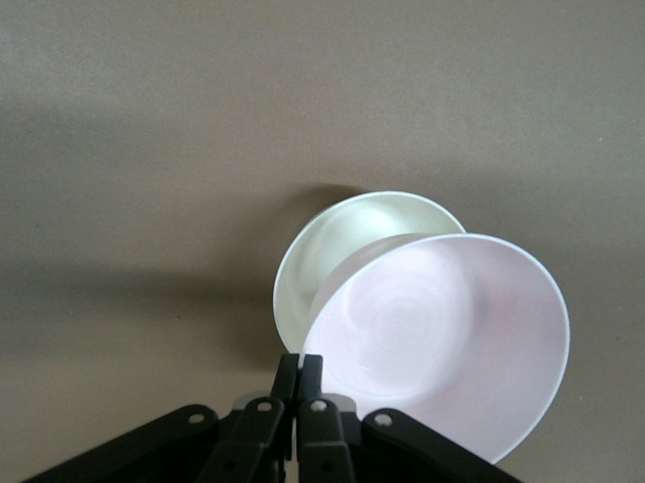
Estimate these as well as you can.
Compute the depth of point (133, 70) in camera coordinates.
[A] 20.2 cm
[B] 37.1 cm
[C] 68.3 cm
A
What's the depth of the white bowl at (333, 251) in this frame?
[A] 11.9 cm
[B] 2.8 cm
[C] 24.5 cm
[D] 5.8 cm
C
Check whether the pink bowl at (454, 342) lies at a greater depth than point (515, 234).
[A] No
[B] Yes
A
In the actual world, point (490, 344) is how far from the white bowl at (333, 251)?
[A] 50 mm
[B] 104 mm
B
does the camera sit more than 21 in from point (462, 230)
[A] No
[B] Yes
A
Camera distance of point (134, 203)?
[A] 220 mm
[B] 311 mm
A
